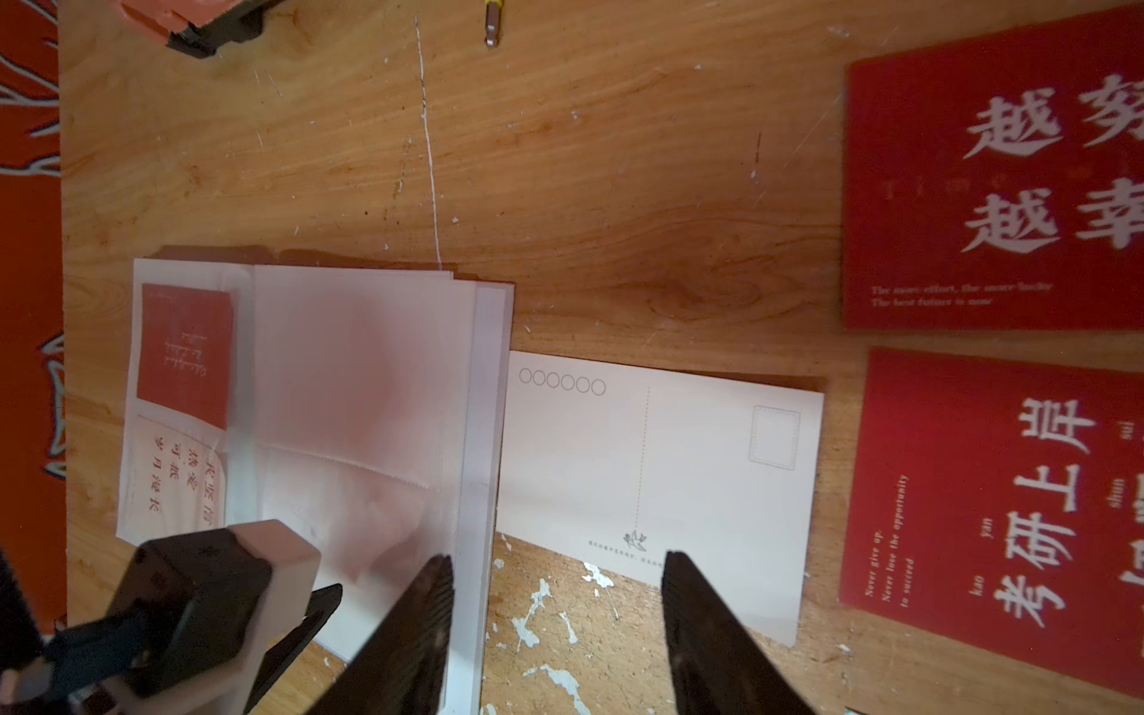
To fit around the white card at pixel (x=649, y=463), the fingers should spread 0.091 m.
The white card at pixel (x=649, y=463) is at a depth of 0.183 m.
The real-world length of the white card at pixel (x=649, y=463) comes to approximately 0.142 m.
